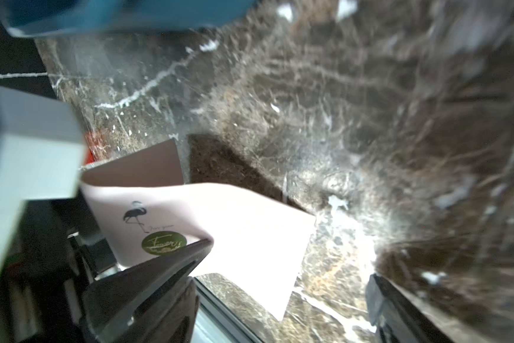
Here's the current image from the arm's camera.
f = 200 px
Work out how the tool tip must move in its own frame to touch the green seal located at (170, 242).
82mm to the left; 21mm down; 45mm forward
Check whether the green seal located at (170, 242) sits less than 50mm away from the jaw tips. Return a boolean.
false
